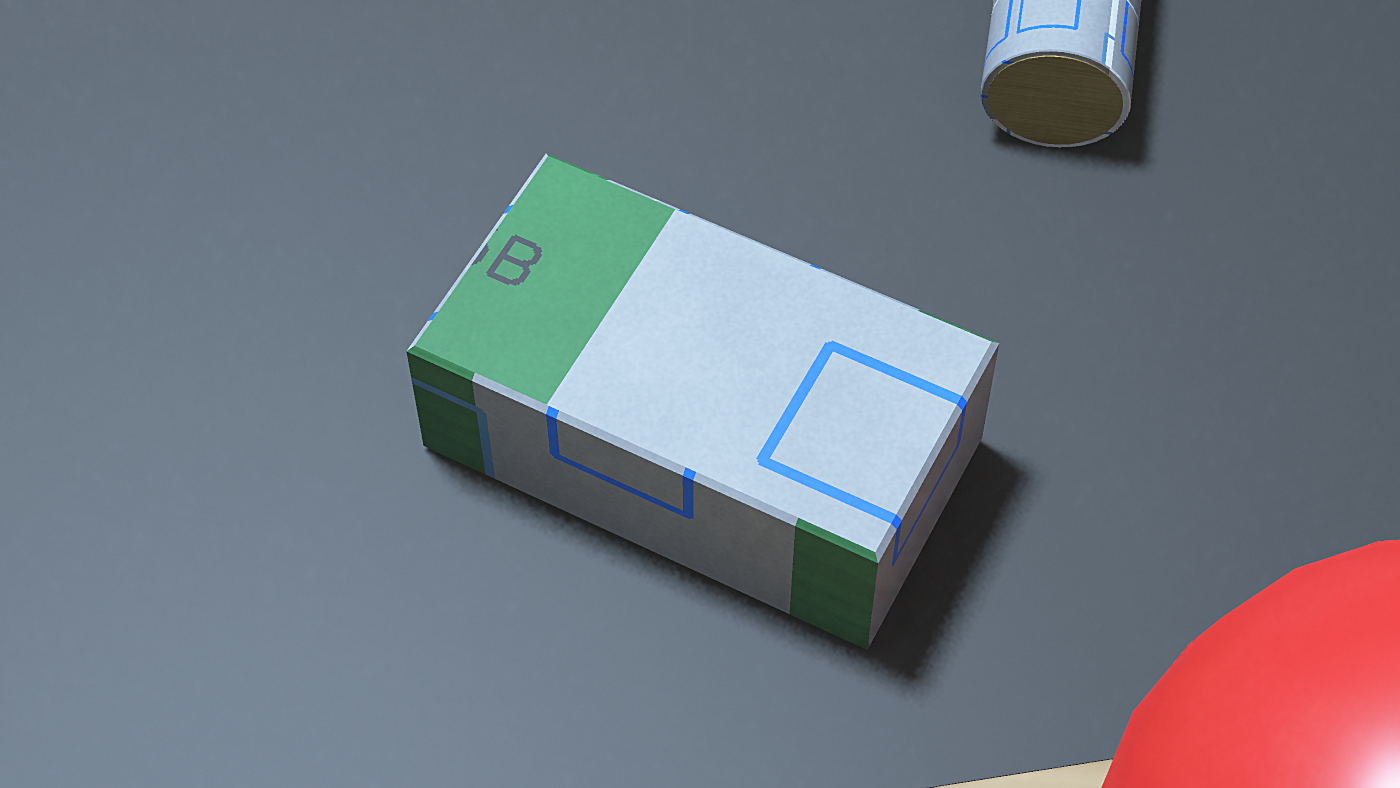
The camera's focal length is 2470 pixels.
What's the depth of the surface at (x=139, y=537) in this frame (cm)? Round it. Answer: Maybe 32 centimeters.
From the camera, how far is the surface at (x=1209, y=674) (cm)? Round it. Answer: About 25 centimeters from the camera.
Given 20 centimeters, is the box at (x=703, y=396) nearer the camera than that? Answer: no
